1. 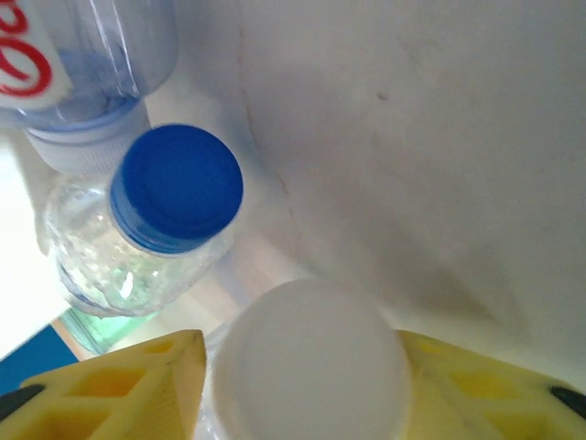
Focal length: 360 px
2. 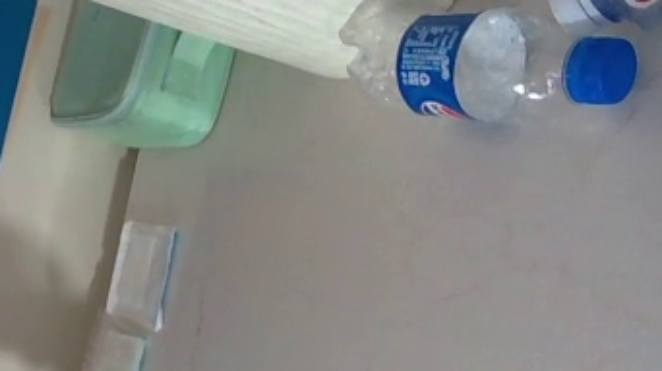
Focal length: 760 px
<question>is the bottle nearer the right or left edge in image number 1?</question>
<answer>left</answer>
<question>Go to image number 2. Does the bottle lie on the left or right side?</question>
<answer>right</answer>
